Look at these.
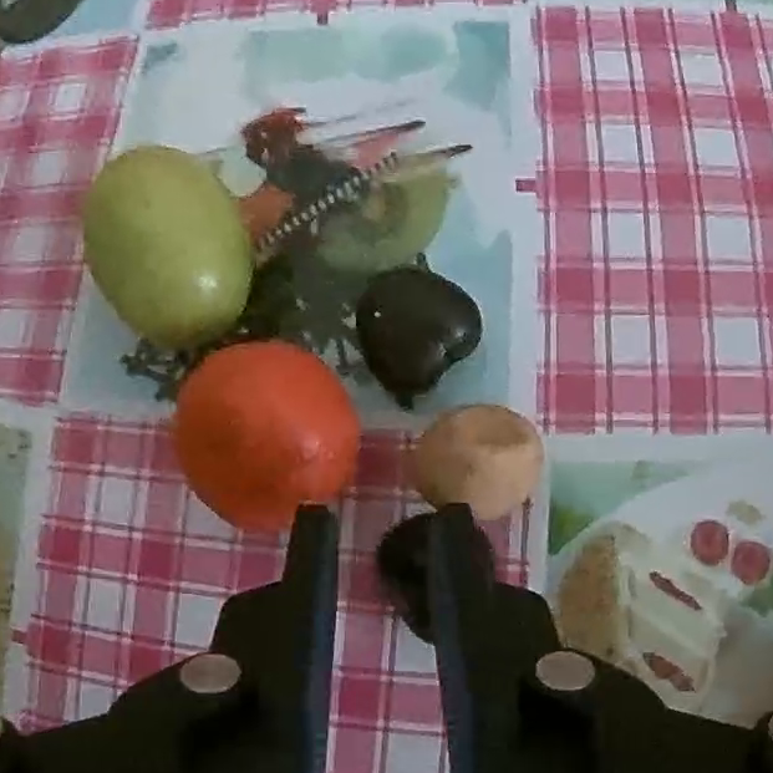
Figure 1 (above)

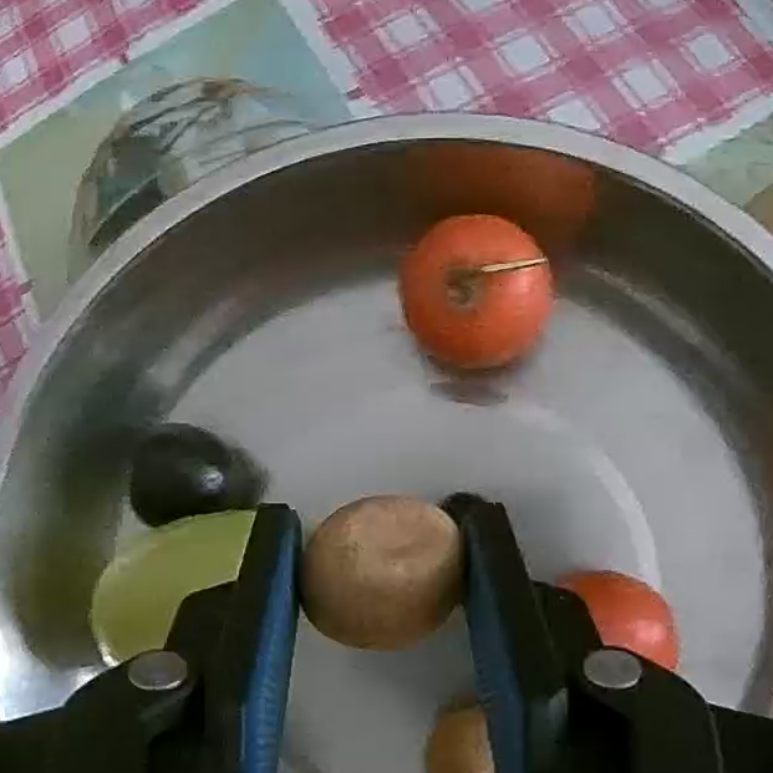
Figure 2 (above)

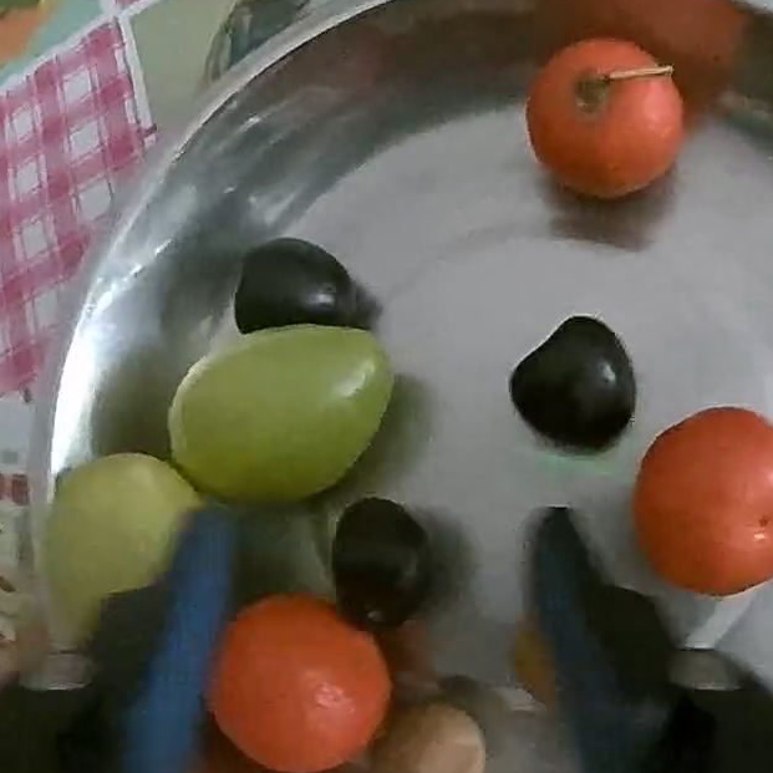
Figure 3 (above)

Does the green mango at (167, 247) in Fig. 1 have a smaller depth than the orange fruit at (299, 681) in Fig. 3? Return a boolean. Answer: False
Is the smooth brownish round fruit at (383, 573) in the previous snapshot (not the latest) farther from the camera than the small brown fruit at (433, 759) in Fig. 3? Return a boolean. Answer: False
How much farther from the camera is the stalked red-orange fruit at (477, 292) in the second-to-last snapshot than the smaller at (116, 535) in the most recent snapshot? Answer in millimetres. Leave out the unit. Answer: 26
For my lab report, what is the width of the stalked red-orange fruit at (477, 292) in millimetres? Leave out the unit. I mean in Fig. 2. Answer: 35
